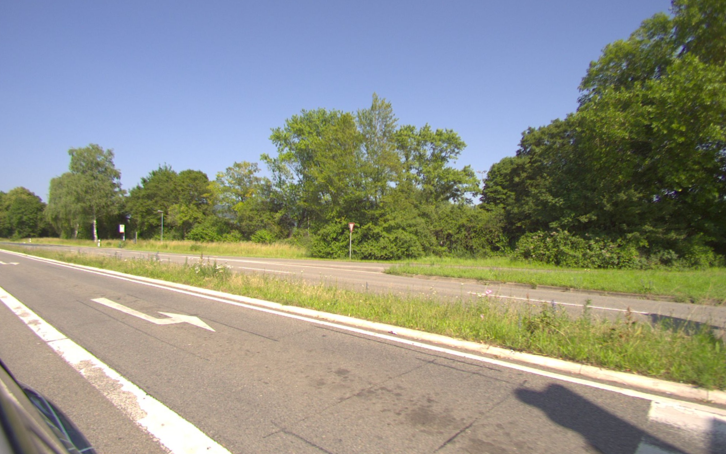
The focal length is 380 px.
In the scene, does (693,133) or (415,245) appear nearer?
(693,133)

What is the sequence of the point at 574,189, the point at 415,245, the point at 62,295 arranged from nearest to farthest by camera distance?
the point at 62,295 → the point at 574,189 → the point at 415,245

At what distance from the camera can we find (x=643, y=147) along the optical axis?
26.0 metres

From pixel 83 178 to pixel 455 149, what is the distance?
65.0 metres

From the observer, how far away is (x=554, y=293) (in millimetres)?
11510

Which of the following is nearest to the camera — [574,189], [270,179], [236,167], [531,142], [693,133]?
[693,133]

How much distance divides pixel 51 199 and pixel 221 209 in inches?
1691

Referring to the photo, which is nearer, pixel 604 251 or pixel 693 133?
pixel 693 133

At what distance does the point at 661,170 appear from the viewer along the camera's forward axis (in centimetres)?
2297

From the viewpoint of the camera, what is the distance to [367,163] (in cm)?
3150

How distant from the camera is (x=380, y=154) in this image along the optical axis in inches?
1186

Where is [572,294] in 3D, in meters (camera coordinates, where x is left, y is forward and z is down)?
(-6.28, 11.52, 1.95)

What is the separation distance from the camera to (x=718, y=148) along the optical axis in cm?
2193

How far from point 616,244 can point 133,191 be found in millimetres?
82069

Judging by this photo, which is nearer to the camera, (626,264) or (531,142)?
(626,264)

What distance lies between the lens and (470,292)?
36.0 ft

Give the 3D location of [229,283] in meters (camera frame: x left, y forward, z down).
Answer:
(3.48, 9.95, 1.44)

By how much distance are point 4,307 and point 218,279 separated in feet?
14.3

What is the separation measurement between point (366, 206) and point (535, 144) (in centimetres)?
1686

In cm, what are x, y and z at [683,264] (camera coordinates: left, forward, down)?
(-1744, 2099, 196)

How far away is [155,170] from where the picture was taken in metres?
78.8

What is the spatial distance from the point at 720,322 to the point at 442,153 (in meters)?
38.2

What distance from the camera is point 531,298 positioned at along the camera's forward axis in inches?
391
